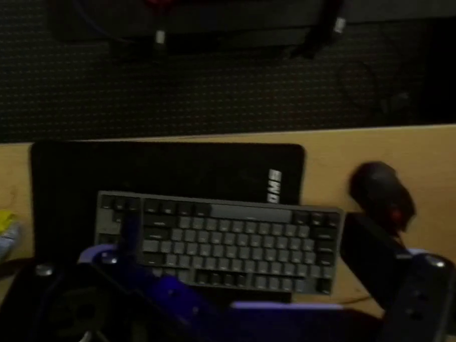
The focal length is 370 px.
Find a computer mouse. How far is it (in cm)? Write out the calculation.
Position in the image: (382, 192)
Endpoints: (356, 168), (409, 221)
Span in the image = √((409 - 356)² + (221 - 168)²) = 75 px
Actual span ≈ 10.6 cm
Depth = focal length × actual span / span in the image = 370 × 10.6 / 75 = 52.3 cm
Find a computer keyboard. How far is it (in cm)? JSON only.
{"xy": [256, 250], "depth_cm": 53.9}
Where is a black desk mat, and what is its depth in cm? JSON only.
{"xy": [166, 170], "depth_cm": 55.0}
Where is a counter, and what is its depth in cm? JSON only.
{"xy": [446, 155], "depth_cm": 54.6}
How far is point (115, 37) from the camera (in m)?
0.552
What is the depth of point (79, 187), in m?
0.557
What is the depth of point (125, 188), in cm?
55.4
